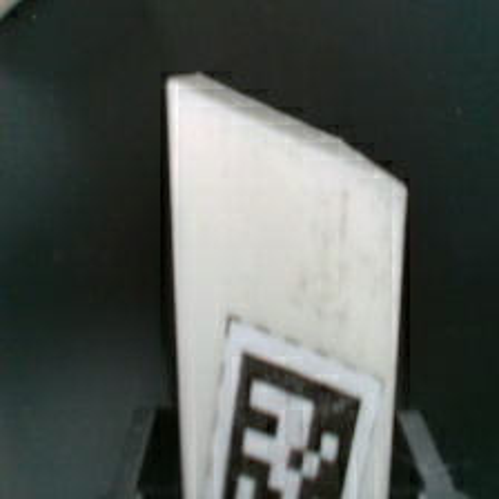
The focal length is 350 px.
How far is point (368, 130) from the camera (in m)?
0.086
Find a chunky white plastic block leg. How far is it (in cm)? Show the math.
Location: (288, 241)
Opposite edges: (177, 287), (399, 287)
Size in pixels = 399 - 177 = 222 px
Real size ≈ 3.4 cm
Depth = focal length · real size / size in pixels = 350 · 3.4 / 222 = 5.4 cm
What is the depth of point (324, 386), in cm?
5.7
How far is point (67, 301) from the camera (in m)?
0.088
